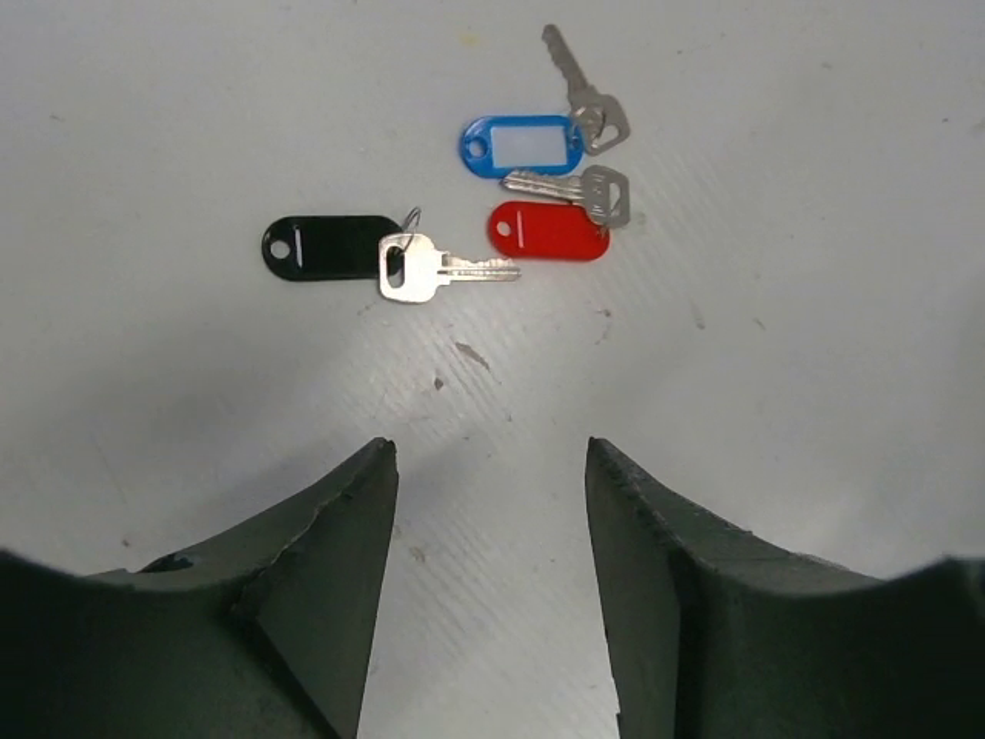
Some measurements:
Suppose the planner mirrors the frame horizontally. Which side, right or left, holds the black-tagged key at pixel column 305, row 247? right
After the wrist spins the camera half a turn around its viewing axis, where would the black-tagged key at pixel column 305, row 247 be relative to the blue tag at pixel column 477, row 147: left or right? right
